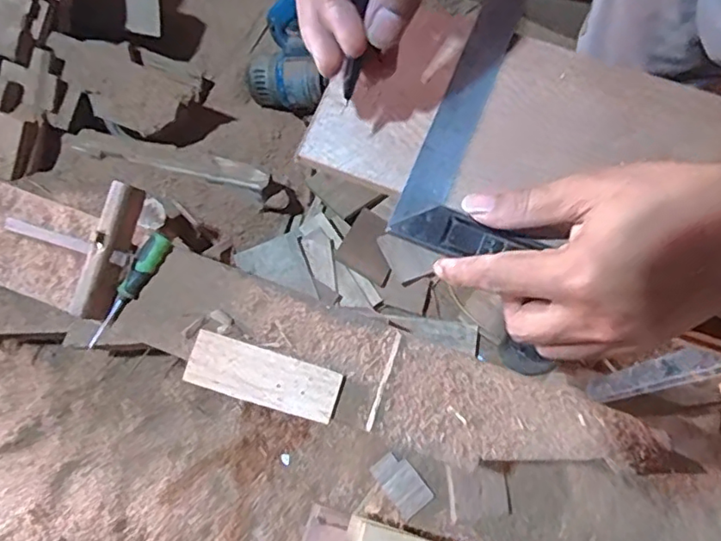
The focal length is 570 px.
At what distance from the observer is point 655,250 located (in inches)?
10.07

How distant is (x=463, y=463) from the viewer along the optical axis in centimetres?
74.0

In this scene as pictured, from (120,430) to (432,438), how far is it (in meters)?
0.60

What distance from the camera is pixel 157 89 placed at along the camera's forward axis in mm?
993

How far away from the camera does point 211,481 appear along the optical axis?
1.02 meters

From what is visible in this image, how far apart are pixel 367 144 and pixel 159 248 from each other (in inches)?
21.73

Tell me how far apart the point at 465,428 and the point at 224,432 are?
491 mm

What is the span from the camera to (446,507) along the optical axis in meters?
1.00

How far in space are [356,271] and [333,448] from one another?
0.33m

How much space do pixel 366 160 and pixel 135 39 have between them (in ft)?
2.92

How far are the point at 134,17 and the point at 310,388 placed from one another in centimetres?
74.2

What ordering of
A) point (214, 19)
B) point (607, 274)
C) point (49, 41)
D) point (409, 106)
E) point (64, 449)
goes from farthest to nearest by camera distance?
point (214, 19) → point (64, 449) → point (49, 41) → point (409, 106) → point (607, 274)

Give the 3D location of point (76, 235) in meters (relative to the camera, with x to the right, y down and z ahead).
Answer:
(-0.425, -0.052, 0.845)

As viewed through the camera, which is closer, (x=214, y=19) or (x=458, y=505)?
(x=458, y=505)

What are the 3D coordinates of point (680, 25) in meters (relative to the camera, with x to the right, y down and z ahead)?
(0.318, -0.243, 0.561)

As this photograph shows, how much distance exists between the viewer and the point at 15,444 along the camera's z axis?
1.02 meters

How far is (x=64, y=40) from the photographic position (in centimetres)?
93.8

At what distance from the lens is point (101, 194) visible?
36.65 inches

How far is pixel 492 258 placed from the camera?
0.973 feet

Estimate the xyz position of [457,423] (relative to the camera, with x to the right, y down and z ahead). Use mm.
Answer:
(129, 203, 752)

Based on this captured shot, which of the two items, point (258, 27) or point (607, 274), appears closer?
point (607, 274)

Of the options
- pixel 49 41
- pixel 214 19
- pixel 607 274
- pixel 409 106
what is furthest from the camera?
pixel 214 19

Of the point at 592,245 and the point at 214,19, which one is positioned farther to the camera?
the point at 214,19
